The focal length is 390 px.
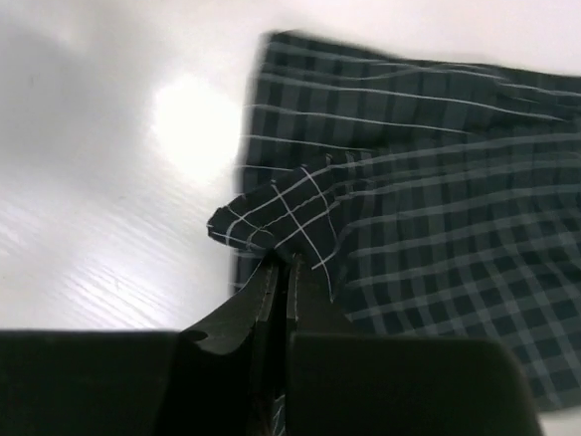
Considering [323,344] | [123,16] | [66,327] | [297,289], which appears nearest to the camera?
[323,344]

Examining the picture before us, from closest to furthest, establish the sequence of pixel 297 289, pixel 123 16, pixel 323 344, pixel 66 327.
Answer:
1. pixel 323 344
2. pixel 297 289
3. pixel 123 16
4. pixel 66 327

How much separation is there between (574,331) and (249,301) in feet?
0.811

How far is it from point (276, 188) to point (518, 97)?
6.52 inches

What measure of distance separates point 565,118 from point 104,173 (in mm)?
289

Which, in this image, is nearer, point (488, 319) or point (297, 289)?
point (297, 289)

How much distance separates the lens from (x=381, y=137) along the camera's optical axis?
237 mm

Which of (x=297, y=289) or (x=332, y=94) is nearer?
(x=297, y=289)

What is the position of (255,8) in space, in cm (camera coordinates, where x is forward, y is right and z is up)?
(22.3, -2.0, 12.1)

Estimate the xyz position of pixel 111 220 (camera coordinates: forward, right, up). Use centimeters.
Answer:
(23.3, -10.6, -0.1)

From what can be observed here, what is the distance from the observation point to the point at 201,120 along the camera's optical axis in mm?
229

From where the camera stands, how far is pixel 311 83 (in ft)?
0.745

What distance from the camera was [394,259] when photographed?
0.795 feet

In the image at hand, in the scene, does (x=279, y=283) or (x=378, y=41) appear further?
(x=378, y=41)

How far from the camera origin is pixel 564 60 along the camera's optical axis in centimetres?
24.2

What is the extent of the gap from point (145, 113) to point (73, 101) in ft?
0.133

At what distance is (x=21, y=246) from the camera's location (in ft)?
0.759

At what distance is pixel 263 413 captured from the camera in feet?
0.250

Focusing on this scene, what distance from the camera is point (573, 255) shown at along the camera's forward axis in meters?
0.244

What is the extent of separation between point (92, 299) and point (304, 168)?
15.1 centimetres

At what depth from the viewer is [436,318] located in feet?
0.803

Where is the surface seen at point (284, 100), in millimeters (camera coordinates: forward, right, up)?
(226, -4, 68)

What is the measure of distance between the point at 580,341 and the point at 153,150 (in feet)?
0.957
